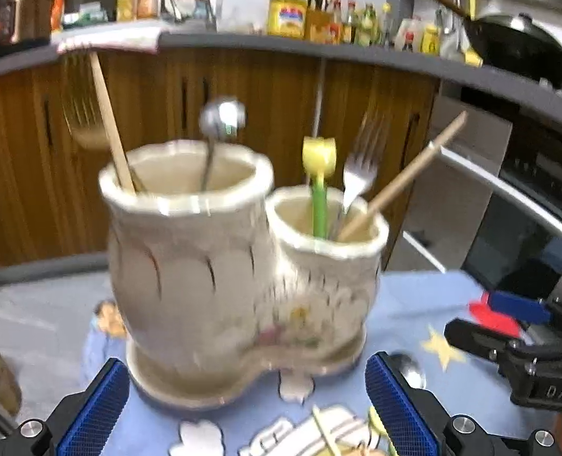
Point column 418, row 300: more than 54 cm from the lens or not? No.
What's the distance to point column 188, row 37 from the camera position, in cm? About 75.4 cm.
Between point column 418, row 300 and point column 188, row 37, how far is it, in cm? About 83.8 cm.
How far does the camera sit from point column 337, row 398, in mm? About 216 mm.
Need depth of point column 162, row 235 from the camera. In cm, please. About 12.6 cm.
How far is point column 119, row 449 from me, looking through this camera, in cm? About 14.9 cm.
